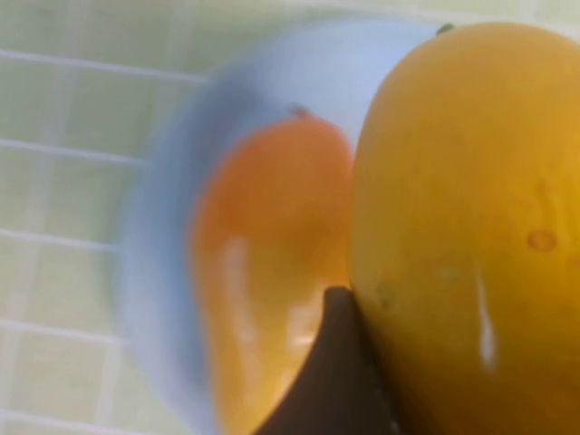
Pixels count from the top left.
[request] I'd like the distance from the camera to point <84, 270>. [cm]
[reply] 25.5 cm
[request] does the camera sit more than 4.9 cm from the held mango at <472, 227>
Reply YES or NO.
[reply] YES
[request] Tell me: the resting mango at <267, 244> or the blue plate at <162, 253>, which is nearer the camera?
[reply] the resting mango
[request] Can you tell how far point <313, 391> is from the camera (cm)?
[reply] 7.2 cm
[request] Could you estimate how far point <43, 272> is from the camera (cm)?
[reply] 25.7 cm
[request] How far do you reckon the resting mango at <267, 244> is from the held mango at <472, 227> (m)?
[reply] 0.128 m
